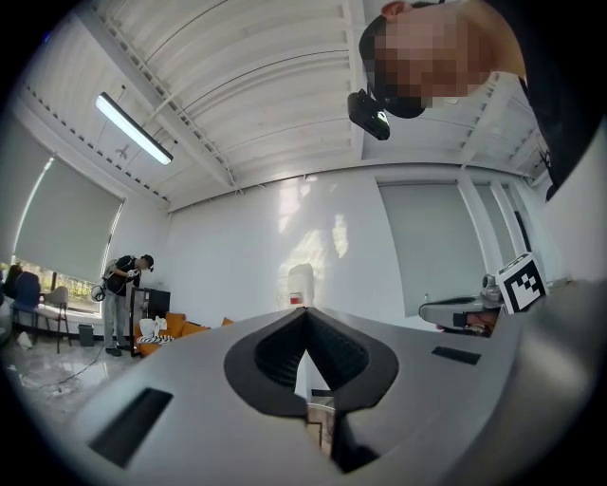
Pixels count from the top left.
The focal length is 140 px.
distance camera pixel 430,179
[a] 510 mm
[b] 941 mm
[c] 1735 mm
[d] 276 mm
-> c
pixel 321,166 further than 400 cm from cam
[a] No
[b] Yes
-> a
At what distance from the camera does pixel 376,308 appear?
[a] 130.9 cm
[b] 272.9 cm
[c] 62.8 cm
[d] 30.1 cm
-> a
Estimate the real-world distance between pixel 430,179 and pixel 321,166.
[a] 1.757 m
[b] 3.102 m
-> a
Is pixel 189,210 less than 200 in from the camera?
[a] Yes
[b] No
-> a
